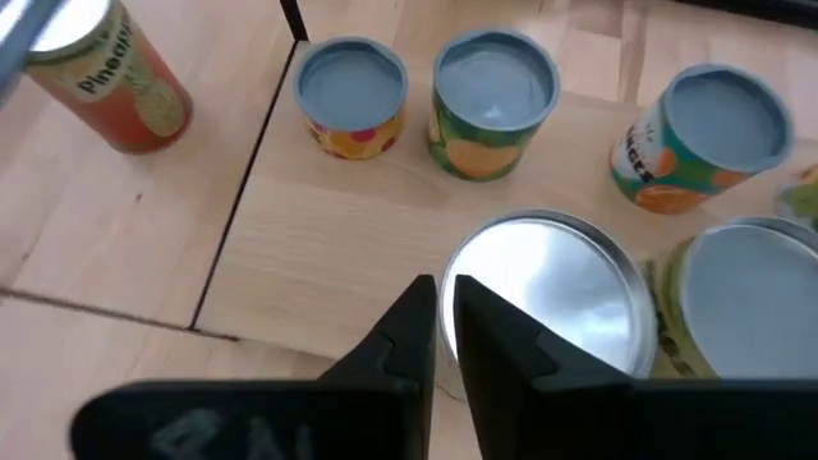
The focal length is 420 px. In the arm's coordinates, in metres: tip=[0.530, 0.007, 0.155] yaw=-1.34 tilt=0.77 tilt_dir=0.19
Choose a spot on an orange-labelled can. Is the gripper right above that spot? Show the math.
Orange-labelled can: pixel (97, 65)
Where the gripper would land: (417, 363)
Gap right in the picture ≈ -0.179 m
Gap up in the picture ≈ 0.144 m
Picture right, in the arm's axes = (cos(yaw), sin(yaw)) = (cos(-1.34), sin(-1.34)) = (0.229, -0.973)
Picture up, in the arm's axes = (-sin(yaw), cos(yaw)) = (0.973, 0.229)
Move = gap right * picture right + gap up * picture up = -0.179 * (0.229, -0.973) + 0.144 * (0.973, 0.229) = (0.099, 0.207) m
New position = tip + move = (0.530, 0.007) + (0.099, 0.207) = (0.629, 0.214) m
Distance to move = sqrt(0.099^2 + 0.207^2) = 0.229 m
Lined up (within 0.02 m)? 0.229 >= 0.02, so no
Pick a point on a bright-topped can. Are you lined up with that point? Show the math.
Bright-topped can: pixel (711, 136)
Where the gripper would land: (417, 363)
Gap right in the picture ≈ 0.144 m
Gap up in the picture ≈ 0.102 m
Picture right, in the arm's axes = (cos(yaw), sin(yaw)) = (cos(-1.34), sin(-1.34)) = (0.229, -0.973)
Picture up, in the arm's axes = (-sin(yaw), cos(yaw)) = (0.973, 0.229)
Move = gap right * picture right + gap up * picture up = 0.144 * (0.229, -0.973) + 0.102 * (0.973, 0.229) = (0.132, -0.117) m
New position = tip + move = (0.530, 0.007) + (0.132, -0.117) = (0.662, -0.110) m
Distance to move = sqrt(0.132^2 + (-0.117)^2) = 0.176 m
Lined up (within 0.02 m)? 0.176 >= 0.02, so no
